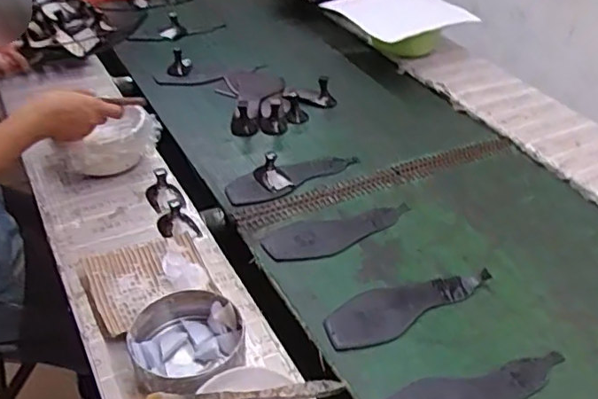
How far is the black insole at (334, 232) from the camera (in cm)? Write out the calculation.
Edges: (259, 242), (399, 217)
Real size ≈ 21.2 cm
Apparent size = √((399 - 259)² + (242 - 217)²) = 142 px
Focal length ≈ 580 px
Distance = focal length · real size / apparent size = 580 · 21.2 / 142 = 86.6 cm
